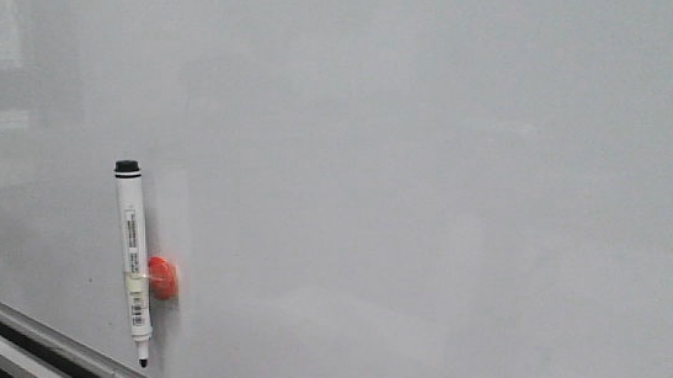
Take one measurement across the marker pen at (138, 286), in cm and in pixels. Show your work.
True size ≈ 13.7 cm
Edge pixels: (126, 160), (146, 366)
Apparent size = √((146 − 126)² + (366 − 160)²) = 207 px
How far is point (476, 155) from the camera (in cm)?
24.8
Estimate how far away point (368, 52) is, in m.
0.27
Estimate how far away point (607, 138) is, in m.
0.22
